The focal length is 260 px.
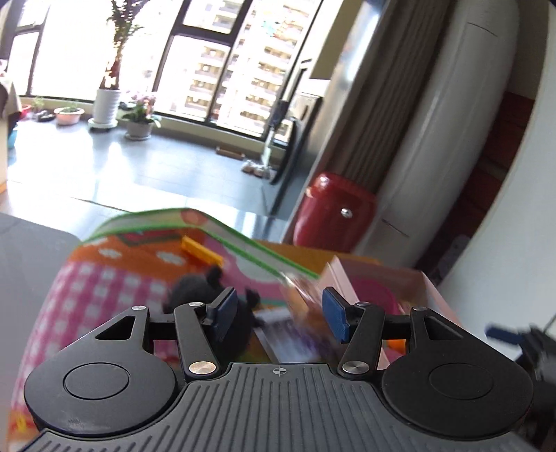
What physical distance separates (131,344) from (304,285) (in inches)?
9.35

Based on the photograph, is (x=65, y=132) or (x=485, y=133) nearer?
(x=485, y=133)

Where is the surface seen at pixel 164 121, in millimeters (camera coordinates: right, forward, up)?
(-1214, 2407, 1145)

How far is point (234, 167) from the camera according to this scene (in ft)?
7.685

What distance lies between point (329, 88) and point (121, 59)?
2072 millimetres

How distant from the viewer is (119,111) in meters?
2.132

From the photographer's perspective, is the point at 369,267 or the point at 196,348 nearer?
the point at 196,348

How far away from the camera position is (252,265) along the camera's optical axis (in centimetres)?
37.3

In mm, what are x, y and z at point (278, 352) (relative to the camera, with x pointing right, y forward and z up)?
(-1, 245, -125)

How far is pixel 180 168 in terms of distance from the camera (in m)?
1.948

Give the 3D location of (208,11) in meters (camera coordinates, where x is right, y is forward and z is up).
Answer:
(-0.733, 1.915, 2.255)

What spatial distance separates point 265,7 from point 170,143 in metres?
1.785

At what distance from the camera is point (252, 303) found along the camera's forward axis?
0.749 feet

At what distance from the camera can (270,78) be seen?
247.2 cm

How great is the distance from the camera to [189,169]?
1.980m

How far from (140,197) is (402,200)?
1.407 metres

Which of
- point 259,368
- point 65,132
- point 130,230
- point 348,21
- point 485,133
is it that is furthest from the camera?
point 65,132

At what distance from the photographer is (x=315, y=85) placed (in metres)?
1.582

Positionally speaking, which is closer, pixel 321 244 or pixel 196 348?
pixel 196 348

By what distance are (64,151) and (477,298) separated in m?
2.685

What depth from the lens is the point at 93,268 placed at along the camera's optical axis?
9.64 inches

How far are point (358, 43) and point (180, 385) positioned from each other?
1317 mm

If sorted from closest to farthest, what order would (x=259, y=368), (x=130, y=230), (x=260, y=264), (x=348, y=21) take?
(x=259, y=368)
(x=130, y=230)
(x=260, y=264)
(x=348, y=21)
